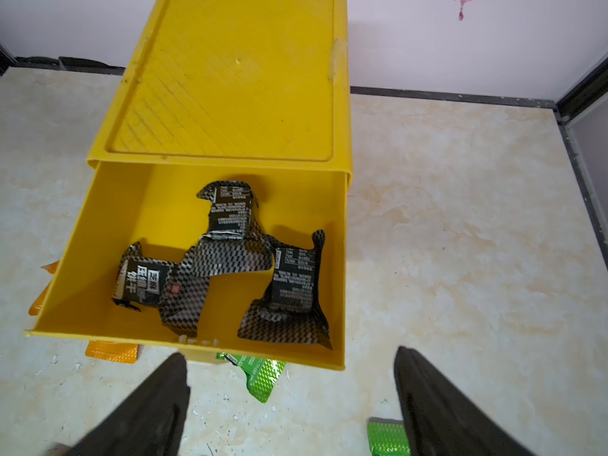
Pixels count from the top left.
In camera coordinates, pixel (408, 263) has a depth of 38 centimetres.
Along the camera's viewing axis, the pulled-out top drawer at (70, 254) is 16 centimetres out.
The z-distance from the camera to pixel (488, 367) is 34 centimetres.
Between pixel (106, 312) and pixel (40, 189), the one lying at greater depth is pixel (40, 189).
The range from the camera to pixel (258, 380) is 32 centimetres.
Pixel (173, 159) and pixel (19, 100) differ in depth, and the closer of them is pixel (173, 159).
